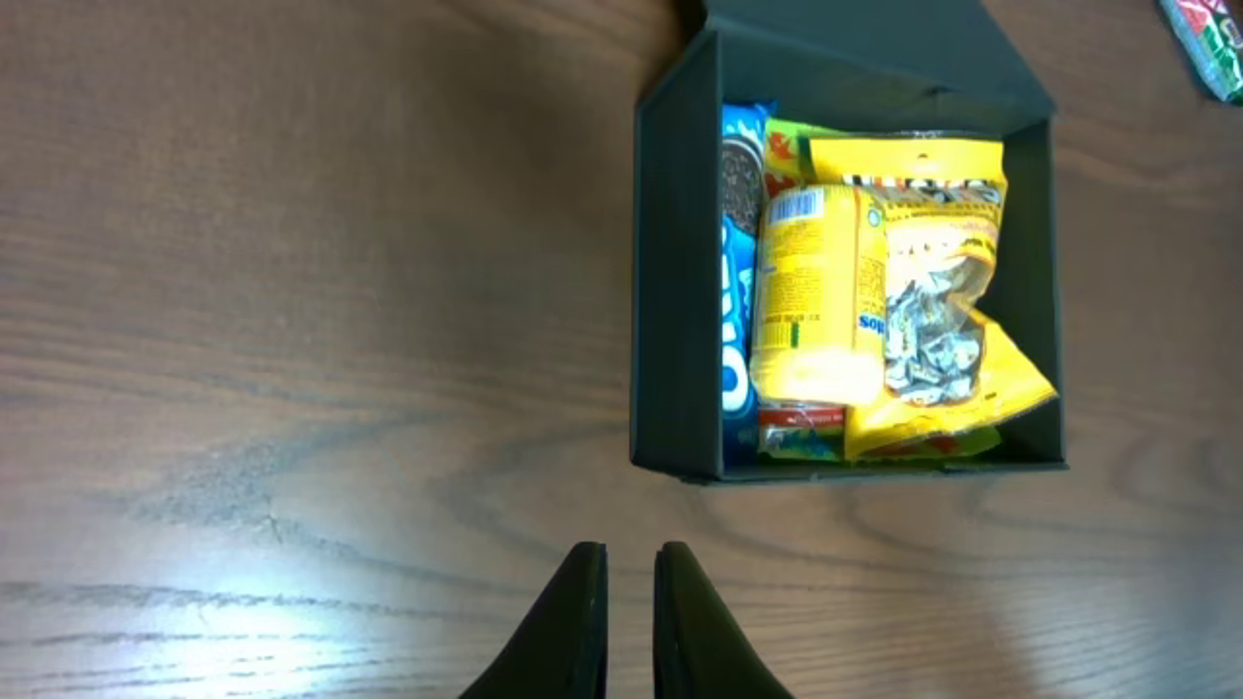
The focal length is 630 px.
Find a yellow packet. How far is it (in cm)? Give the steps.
Position in the image: (964, 381)
Endpoints: (918, 138), (951, 433)
Size in the image = √((951 - 918)² + (433 - 138)²) = 297 px
Physical size ≈ 15.1 cm
Distance from the camera = focal length × physical size / size in the image = 630 × 15.1 / 297 = 32.0 cm
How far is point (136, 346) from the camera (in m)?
0.24
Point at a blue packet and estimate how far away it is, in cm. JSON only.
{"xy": [744, 117], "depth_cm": 29.1}
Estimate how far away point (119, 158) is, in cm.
24.2
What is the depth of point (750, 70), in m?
0.28
